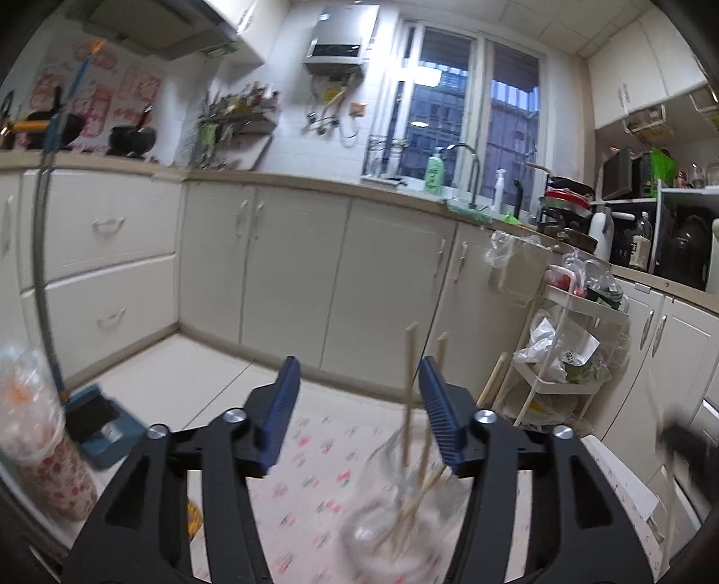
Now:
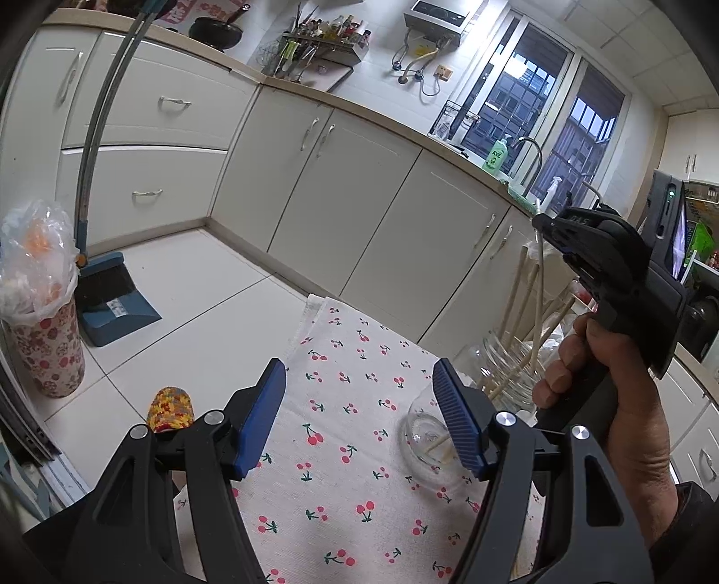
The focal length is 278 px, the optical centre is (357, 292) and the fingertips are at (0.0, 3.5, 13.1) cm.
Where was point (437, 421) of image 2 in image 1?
[389, 509]
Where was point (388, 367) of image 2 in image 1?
[331, 466]
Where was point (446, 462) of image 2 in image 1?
[404, 548]
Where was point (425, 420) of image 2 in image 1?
[375, 511]
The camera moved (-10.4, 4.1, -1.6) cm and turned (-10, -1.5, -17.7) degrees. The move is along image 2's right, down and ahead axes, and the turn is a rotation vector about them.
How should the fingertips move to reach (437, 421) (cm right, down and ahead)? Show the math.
Match in image 1: (389, 509)
Lens distortion: too large to triangulate
Estimated depth ~ 25.3 cm
Right of the camera ~ 8.1 cm
Down from the camera ~ 13.2 cm
Offset = (right, down, depth) - fingertips = (8.1, 13.2, 25.3) - (0.0, 3.5, 13.1) = (8.1, 9.7, 12.2) cm
Is that point where the fingertips would close? no
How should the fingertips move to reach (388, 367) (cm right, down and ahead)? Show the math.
Match in image 1: (331, 466)
Lens distortion: too large to triangulate
Estimated depth ~ 30.1 cm
Right of the camera ~ 3.4 cm
Down from the camera ~ 8.4 cm
Offset = (right, down, depth) - fingertips = (3.4, 8.4, 30.1) - (0.0, 3.5, 13.1) = (3.4, 4.9, 17.0) cm
Is that point where the fingertips would close? no
